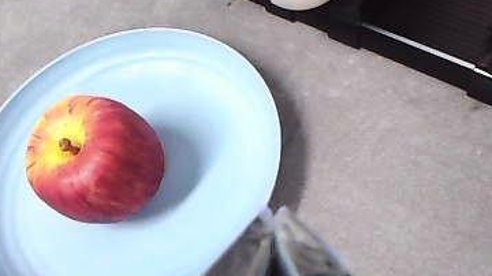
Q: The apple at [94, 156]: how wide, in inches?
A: 3 in
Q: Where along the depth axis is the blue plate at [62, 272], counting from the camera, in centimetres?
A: 36 cm
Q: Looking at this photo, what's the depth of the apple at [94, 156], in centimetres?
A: 33 cm
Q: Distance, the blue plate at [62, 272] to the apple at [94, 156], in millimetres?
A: 84 mm
